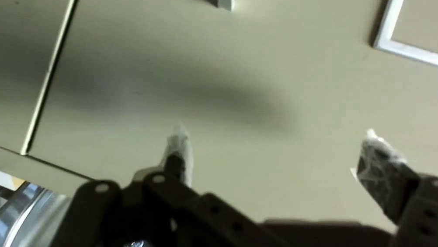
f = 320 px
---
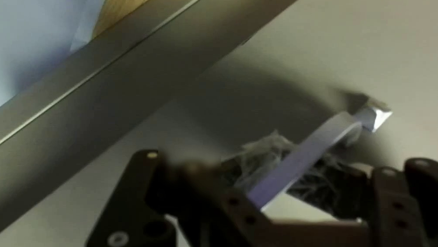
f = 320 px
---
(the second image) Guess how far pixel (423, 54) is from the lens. 19.5 cm
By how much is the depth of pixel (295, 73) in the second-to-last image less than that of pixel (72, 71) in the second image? 7.2 cm
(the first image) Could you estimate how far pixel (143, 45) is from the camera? 19.7 cm
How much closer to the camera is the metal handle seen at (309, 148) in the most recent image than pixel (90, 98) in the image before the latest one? 6.1 cm
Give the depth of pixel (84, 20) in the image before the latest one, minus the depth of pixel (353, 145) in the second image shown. 2.8 cm
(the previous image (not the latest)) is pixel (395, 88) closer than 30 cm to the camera Yes
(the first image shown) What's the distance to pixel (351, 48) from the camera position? 19.0 cm
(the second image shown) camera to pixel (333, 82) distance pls 19.5 cm
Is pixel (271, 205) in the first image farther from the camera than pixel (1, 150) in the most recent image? No
